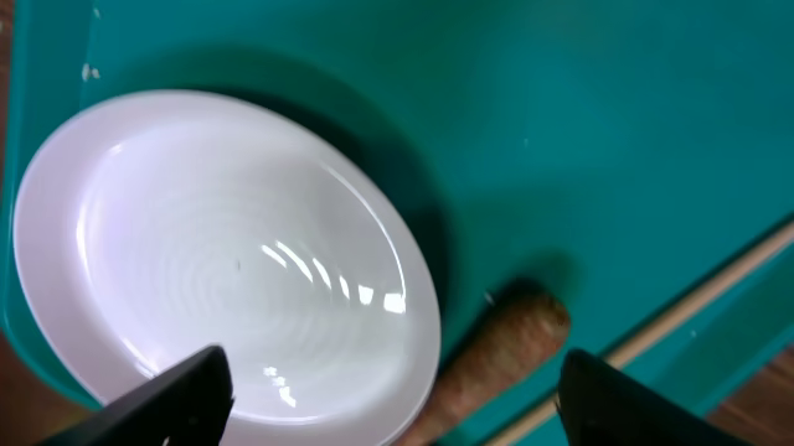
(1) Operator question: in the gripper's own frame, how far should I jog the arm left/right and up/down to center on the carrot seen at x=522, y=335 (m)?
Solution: 0.048 m to the right and 0.029 m down.
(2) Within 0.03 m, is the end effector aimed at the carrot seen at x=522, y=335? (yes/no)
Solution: No.
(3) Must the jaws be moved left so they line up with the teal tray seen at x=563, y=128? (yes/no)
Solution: No.
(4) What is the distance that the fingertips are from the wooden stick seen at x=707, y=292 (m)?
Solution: 0.139 m.
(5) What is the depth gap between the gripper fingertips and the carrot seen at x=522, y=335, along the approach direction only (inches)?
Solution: 1.8 in.
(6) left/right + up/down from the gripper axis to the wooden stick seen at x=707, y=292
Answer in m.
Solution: 0.124 m to the right and 0.020 m down.
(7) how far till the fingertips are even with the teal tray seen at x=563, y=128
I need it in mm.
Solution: 73 mm.
